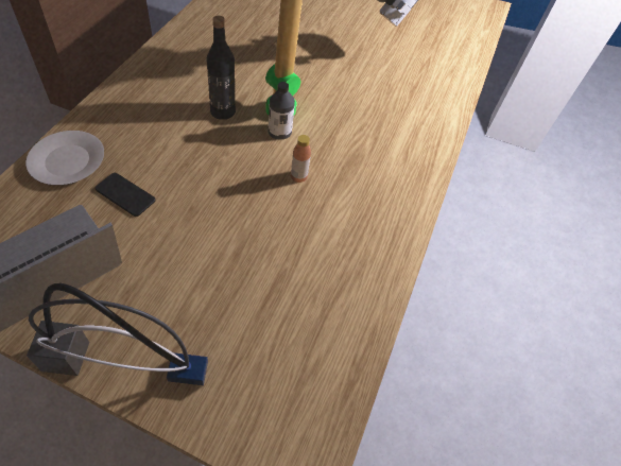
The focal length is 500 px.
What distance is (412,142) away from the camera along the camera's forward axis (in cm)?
147.8

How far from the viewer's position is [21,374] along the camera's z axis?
169.3cm

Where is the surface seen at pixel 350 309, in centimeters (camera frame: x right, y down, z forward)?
(9.0, 17.3, 113.5)

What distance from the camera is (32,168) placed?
1256 millimetres

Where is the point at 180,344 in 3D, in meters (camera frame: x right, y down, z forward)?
(-0.237, 0.205, 0.893)

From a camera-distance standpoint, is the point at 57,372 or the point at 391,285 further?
the point at 391,285

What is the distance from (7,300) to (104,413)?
0.882 metres

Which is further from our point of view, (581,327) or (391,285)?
(581,327)

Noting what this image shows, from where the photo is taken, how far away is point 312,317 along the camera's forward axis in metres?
1.112

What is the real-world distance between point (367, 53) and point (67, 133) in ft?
3.331

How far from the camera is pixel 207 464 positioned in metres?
0.913

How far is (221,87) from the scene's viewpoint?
1363 millimetres

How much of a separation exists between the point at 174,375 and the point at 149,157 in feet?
2.103

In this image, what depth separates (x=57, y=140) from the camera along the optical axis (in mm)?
1327

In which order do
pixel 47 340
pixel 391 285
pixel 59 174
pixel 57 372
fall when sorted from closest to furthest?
1. pixel 47 340
2. pixel 57 372
3. pixel 391 285
4. pixel 59 174

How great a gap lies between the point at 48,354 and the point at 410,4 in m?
1.371

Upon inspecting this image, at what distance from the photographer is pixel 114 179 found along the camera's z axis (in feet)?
4.169
